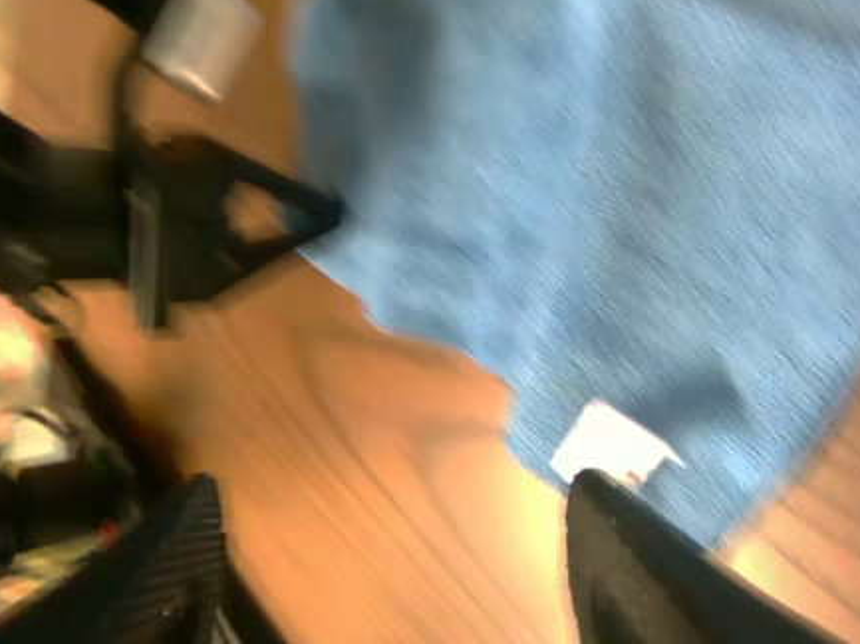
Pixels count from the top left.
> Could you estimate how far the blue cloth at (x=664, y=136) is from the fingertips of the gripper? Tell me briefly.
Approximately 0.157m.
> Please say distance from gripper finger tip until the small white tag at (x=612, y=446). Tell me briefly.
Approximately 0.141m.
